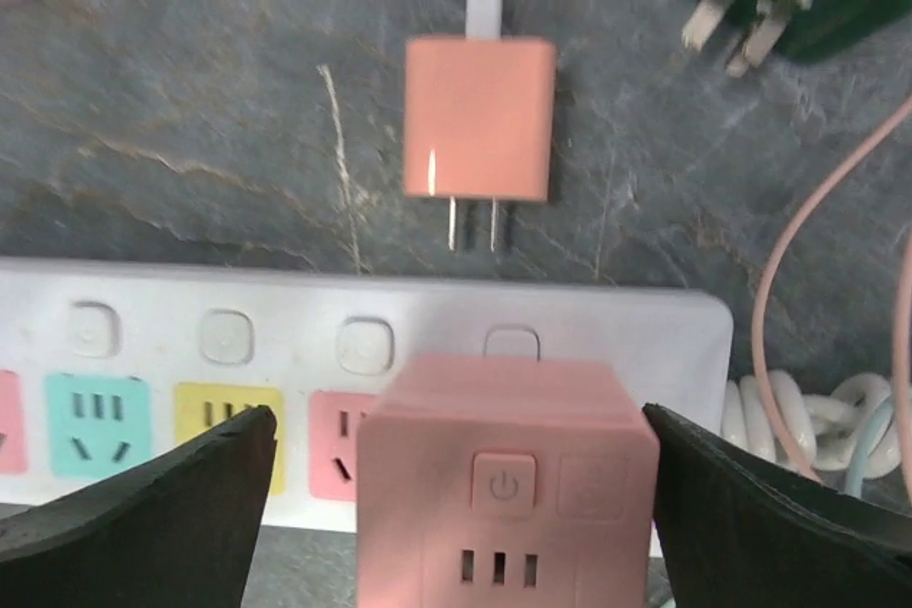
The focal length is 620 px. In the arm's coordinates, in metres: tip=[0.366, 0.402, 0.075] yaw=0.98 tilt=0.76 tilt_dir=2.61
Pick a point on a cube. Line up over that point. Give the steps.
Cube: pixel (502, 535)
Where the gripper would land: (456, 419)
Offset right in the picture ≈ 0.011 m
Offset up in the picture ≈ -0.015 m
Picture right, in the arm's axes = (cos(yaw), sin(yaw)) = (cos(0.98), sin(0.98)) = (0.557, 0.830)
Picture up, in the arm's axes = (-sin(yaw), cos(yaw)) = (-0.830, 0.557)
Move = offset right × picture right + offset up × picture up = 0.011 × (0.557, 0.830) + (-0.015) × (-0.830, 0.557) = (0.019, 0.001) m
Target = tip + move = (0.366, 0.402) + (0.019, 0.001) = (0.385, 0.403) m
Distance to move = √(0.019² + 0.001²) = 0.019 m
Lined up before moving (within 0.02 m)? 0.019 < 0.02, so yes
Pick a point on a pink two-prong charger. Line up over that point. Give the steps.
Pink two-prong charger: pixel (480, 101)
Where the gripper would land: (456, 419)
Offset right in the picture ≈ 0.005 m
Offset up in the picture ≈ 0.080 m
Picture right, in the arm's axes = (cos(yaw), sin(yaw)) = (cos(0.98), sin(0.98)) = (0.557, 0.830)
Picture up, in the arm's axes = (-sin(yaw), cos(yaw)) = (-0.830, 0.557)
Move = offset right × picture right + offset up × picture up = 0.005 × (0.557, 0.830) + 0.080 × (-0.830, 0.557) = (-0.064, 0.049) m
Target = tip + move = (0.366, 0.402) + (-0.064, 0.049) = (0.302, 0.451) m
Distance to move = √((-0.064)² + 0.049²) = 0.081 m
Lined up before moving (within 0.02 m)? 0.081 ≥ 0.02, so no
